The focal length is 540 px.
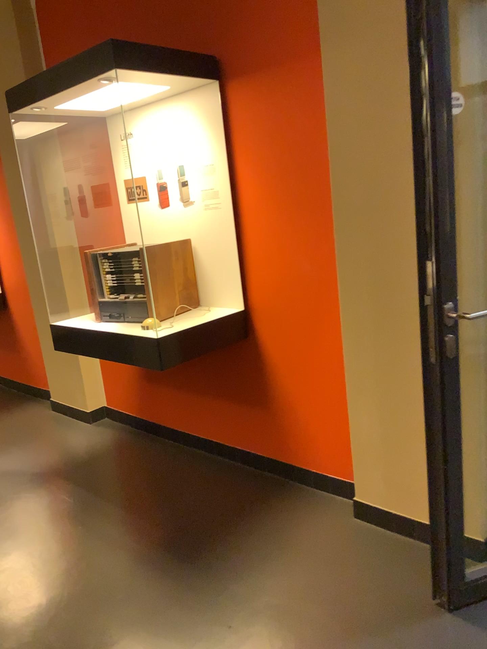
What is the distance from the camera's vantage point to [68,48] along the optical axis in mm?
3188

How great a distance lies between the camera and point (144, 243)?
277 centimetres

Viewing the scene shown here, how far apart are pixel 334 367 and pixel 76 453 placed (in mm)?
1827

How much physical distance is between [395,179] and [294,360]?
1017mm

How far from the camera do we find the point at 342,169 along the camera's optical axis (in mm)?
2076

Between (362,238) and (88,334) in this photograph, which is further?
(88,334)

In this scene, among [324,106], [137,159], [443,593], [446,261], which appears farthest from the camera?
[137,159]

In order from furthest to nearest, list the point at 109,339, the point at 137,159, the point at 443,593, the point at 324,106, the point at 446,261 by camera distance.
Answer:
the point at 137,159 > the point at 109,339 > the point at 324,106 > the point at 443,593 > the point at 446,261

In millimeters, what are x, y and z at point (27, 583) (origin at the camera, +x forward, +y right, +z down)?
(2195, -874, 1084)

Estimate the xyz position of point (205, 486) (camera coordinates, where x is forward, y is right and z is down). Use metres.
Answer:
(2.83, -0.19, 0.89)

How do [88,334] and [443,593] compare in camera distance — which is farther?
[88,334]

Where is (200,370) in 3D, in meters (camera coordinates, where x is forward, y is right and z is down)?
(3.08, -0.24, 0.30)

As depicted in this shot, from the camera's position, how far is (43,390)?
4621 millimetres

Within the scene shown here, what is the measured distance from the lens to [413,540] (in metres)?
2.19

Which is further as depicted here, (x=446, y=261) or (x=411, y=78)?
(x=446, y=261)

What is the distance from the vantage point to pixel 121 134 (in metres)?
3.05

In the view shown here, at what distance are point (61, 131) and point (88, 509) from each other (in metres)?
2.39

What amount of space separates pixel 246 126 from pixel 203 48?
45 centimetres

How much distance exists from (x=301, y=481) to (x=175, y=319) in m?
1.05

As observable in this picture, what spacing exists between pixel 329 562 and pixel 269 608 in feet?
1.09

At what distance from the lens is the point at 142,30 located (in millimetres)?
2787

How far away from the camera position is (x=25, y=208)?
3.82 m

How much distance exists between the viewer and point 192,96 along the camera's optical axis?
2.63 metres
